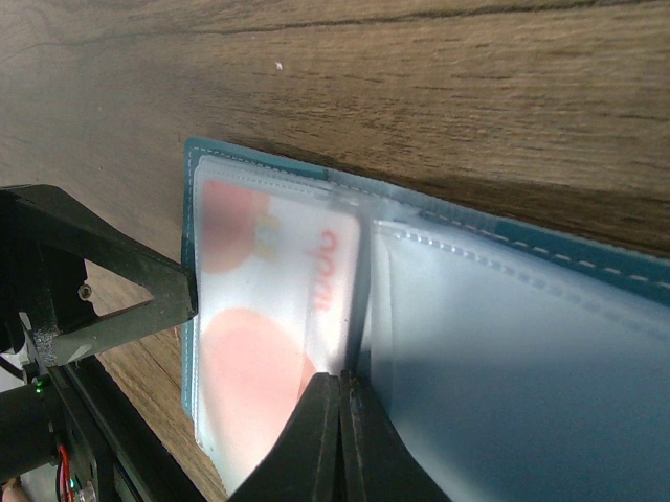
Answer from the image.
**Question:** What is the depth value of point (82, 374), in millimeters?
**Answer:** roughly 298 millimeters

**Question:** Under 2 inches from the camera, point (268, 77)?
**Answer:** no

